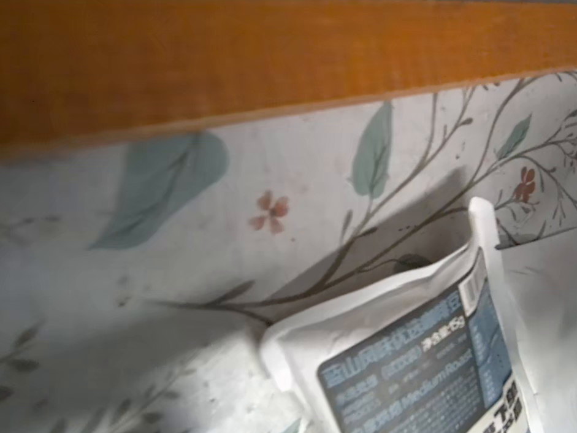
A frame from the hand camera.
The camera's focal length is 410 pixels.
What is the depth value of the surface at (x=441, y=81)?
Approximately 0.104 m.

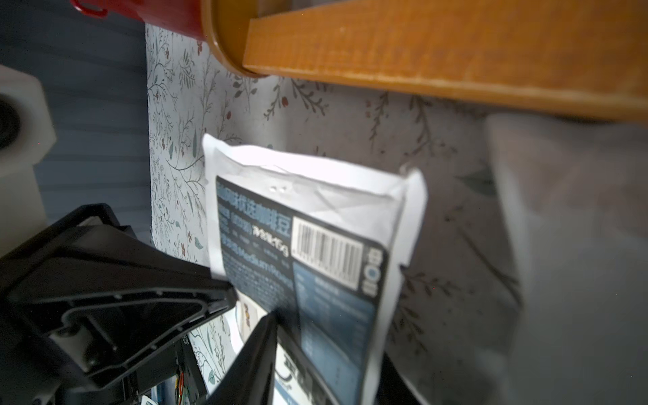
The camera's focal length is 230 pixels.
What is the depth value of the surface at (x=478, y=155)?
Approximately 0.064 m.

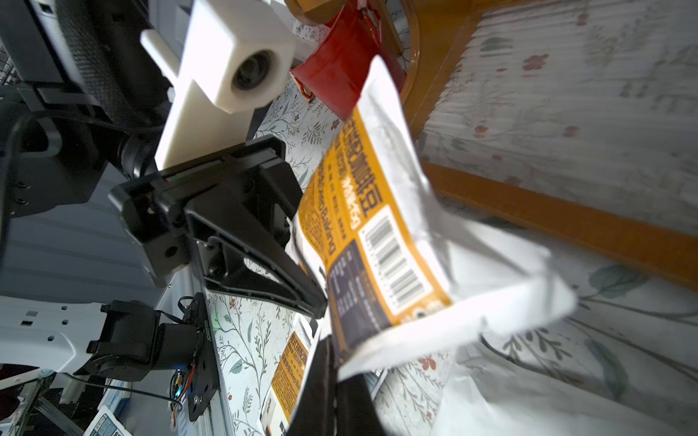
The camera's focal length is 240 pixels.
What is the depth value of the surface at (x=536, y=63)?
Approximately 0.196 m.

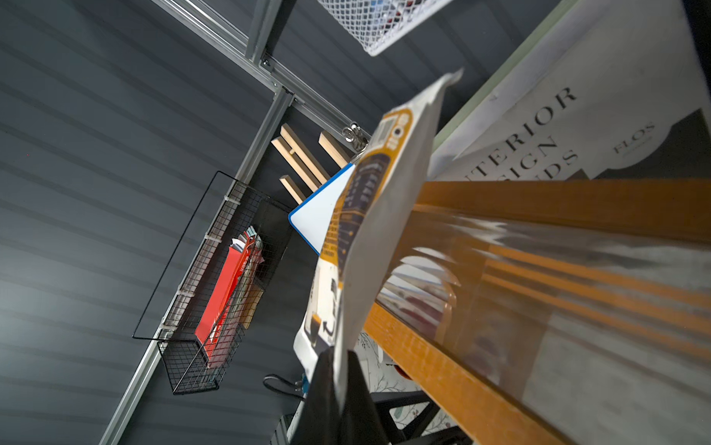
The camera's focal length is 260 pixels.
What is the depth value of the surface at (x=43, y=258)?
Approximately 0.443 m.

